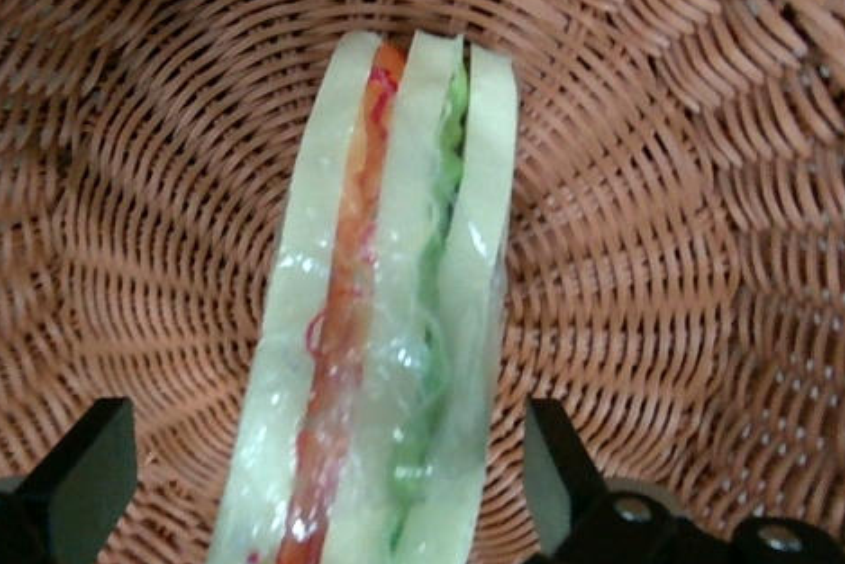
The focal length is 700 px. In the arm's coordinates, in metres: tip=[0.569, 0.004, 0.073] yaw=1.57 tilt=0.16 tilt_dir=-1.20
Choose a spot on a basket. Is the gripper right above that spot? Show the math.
Basket: at (732, 260)
Going straight down, the gripper lands at: (335, 411)
Offset right in the picture ~ 0.104 m
Offset up in the picture ~ 0.022 m
Picture right, in the arm's axes = (cos(yaw), sin(yaw)) = (cos(1.57), sin(1.57)) = (0.001, 1.000)
Picture up, in the arm's axes = (-sin(yaw), cos(yaw)) = (-1.000, 0.001)
Move = offset right * picture right + offset up * picture up = 0.104 * (0.001, 1.000) + 0.022 * (-1.000, 0.001) = (-0.022, 0.104) m
Goal = tip + move = (0.569, 0.004) + (-0.022, 0.104) = (0.547, 0.108) m
Distance to move = sqrt((-0.022)**2 + 0.104**2) = 0.106 m
Lined up (within 0.02 m)? 0.106 >= 0.02, so no
